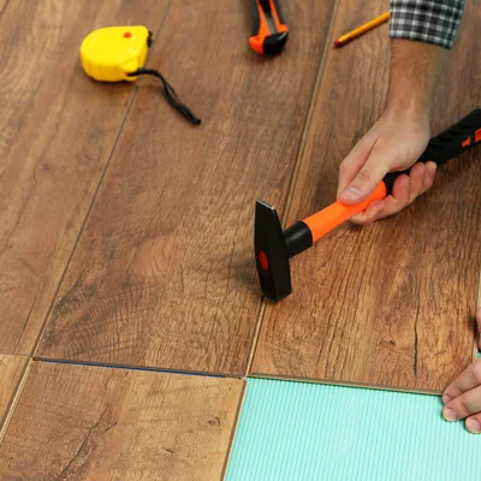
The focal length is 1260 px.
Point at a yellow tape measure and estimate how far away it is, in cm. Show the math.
Pixel: (125, 60)
Endpoints: (87, 35), (200, 120)
Span in the image = √((200 - 87)² + (120 - 35)²) = 141 px
Physical span ≈ 16.8 cm
Depth = focal length × physical span / span in the image = 1260 × 16.8 / 141 = 150.1 cm
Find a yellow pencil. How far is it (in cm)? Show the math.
Pixel: (362, 29)
Endpoints: (334, 45), (389, 15)
Span in the image = √((389 - 334)² + (45 - 15)²) = 63 px
Physical span ≈ 7.5 cm
Depth = focal length × physical span / span in the image = 1260 × 7.5 / 63 = 150.0 cm
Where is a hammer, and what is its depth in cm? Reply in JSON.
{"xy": [339, 213], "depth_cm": 127.4}
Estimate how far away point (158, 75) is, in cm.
147.9
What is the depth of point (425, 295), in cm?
128.8
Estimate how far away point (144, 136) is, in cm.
144.1
